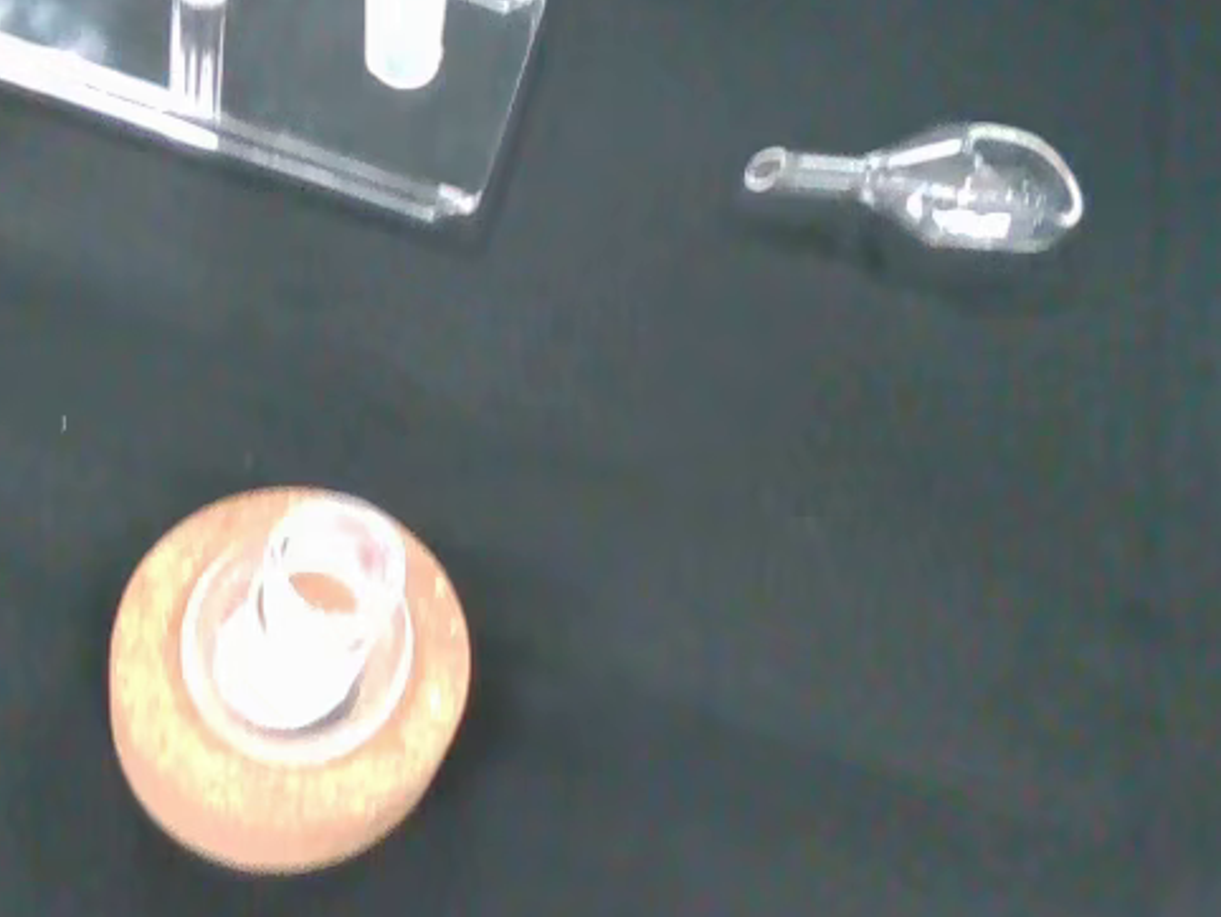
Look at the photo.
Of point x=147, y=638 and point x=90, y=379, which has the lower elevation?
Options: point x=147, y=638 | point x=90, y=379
point x=90, y=379
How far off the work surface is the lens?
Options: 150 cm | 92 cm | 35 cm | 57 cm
35 cm
